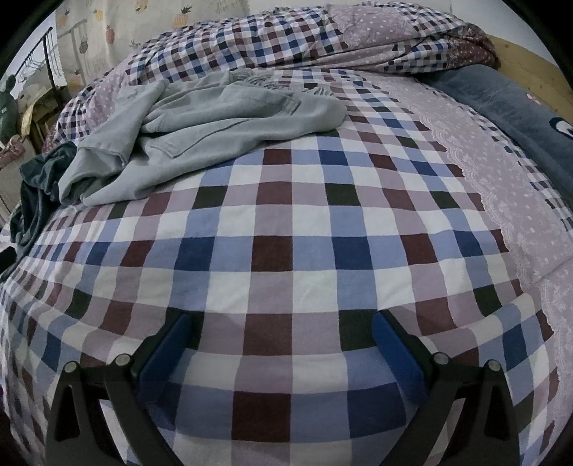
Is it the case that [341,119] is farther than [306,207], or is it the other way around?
[341,119]

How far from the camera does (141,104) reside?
0.731ft

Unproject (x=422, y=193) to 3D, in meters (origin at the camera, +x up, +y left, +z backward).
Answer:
(0.048, -0.120, -0.159)

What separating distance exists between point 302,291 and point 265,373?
48 mm

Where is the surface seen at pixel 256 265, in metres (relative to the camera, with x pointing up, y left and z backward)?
(-0.010, 0.015, -0.128)

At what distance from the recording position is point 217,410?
0.081m

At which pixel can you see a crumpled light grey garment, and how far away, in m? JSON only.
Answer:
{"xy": [215, 133], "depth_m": 0.187}

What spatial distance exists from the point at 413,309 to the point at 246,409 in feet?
0.337

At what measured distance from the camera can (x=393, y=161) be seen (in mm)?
183

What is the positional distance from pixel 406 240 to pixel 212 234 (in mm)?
130

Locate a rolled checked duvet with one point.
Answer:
[304,39]

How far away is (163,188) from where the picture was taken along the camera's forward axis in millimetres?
168

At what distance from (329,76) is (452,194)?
17.54 inches

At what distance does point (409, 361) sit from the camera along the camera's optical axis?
0.068 metres

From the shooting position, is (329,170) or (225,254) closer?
(225,254)

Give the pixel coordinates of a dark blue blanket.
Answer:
(519,108)

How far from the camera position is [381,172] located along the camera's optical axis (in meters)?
0.173

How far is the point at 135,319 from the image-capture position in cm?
10.8

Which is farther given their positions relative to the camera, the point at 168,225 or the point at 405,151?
the point at 405,151

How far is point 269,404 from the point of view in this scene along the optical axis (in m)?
0.084

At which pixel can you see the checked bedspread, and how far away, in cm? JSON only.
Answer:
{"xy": [287, 233], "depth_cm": 13.9}
